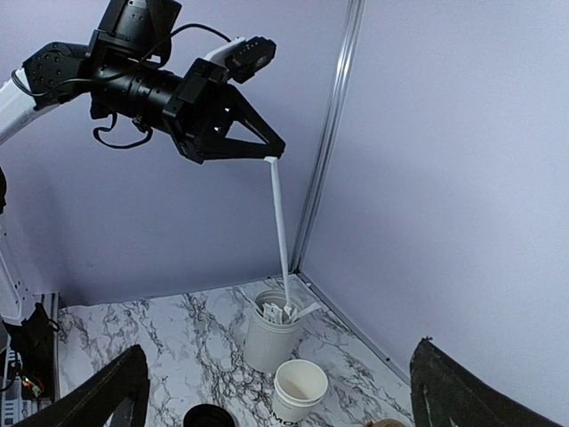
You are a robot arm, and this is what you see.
The point at [473, 350] — depth? Answer in centimeters. No need to be exact. 50 centimeters
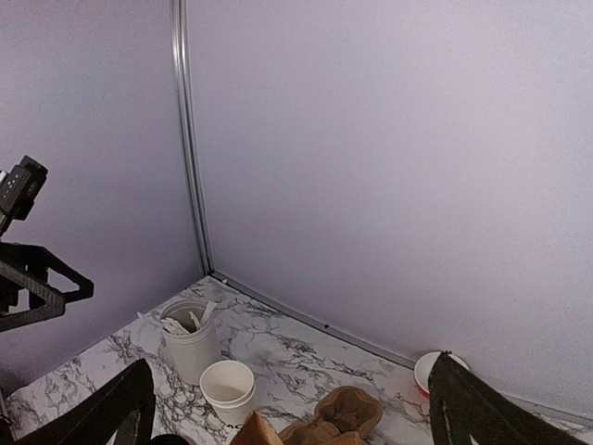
The point at [164, 364] — depth? Answer in centimeters. No need to be exact. 63 centimeters
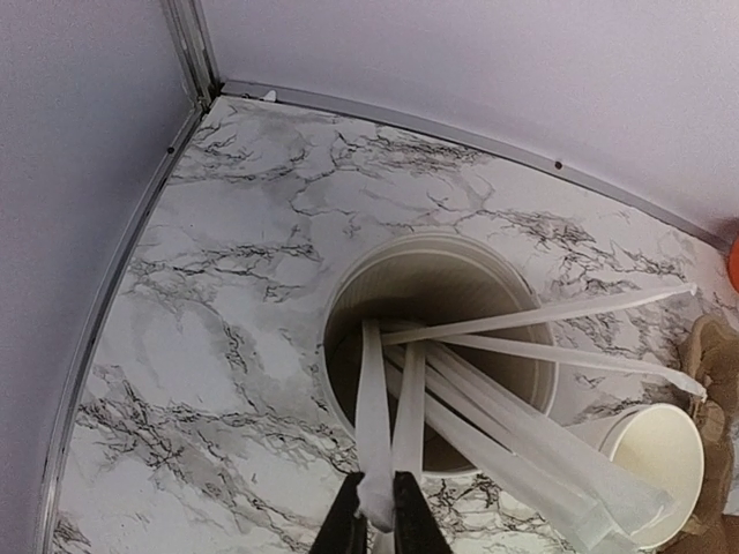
The point at [142, 367] — depth? Answer in centimeters. No need to be exact. 28 centimeters
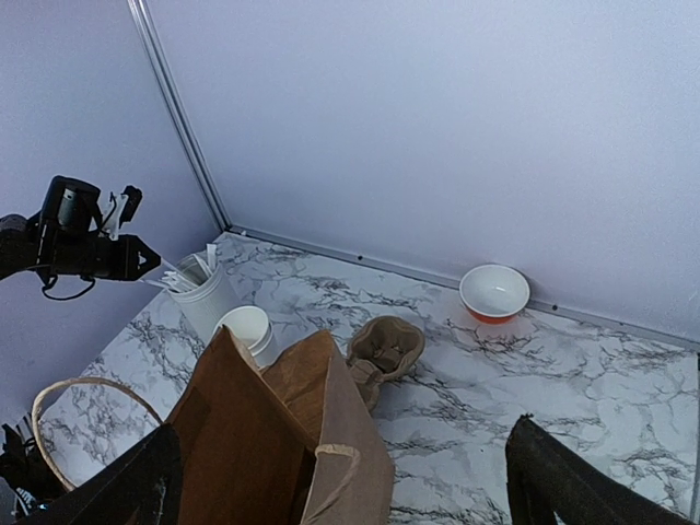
The point at [459, 81] — depth? Answer in centimeters. No need to be exact. 46 centimeters
